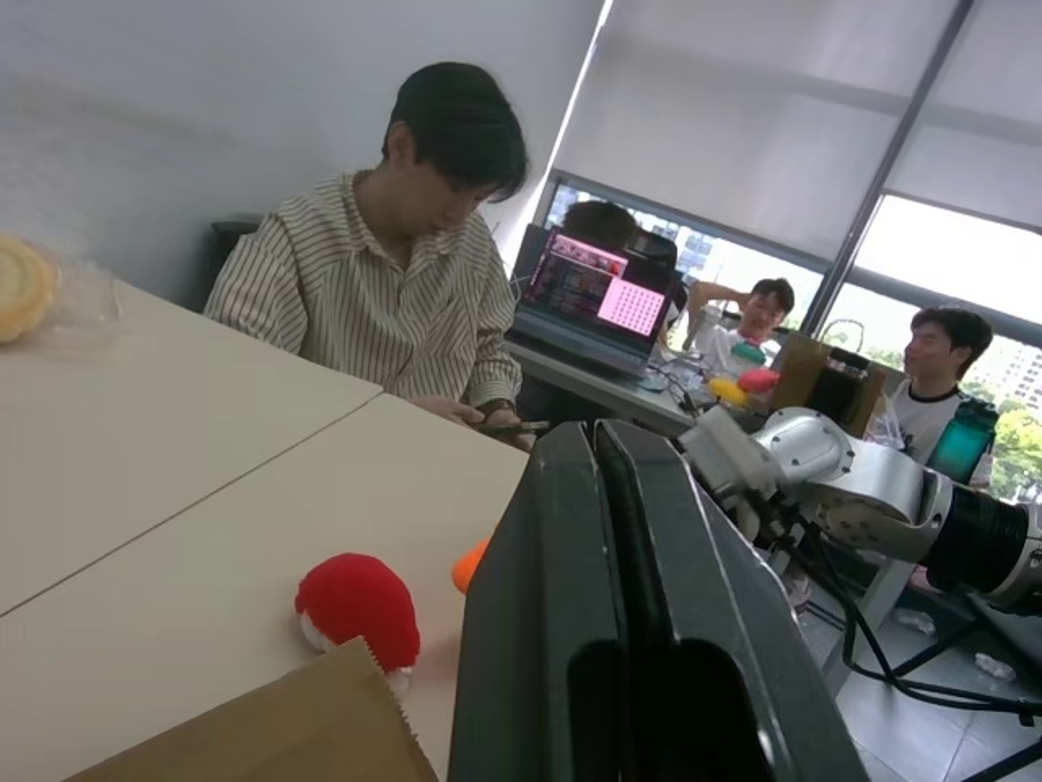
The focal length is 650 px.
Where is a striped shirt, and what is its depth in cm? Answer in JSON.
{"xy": [310, 285], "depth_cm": 93.9}
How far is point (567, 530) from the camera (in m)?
0.064
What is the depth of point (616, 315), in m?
1.507
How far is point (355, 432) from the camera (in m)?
0.627
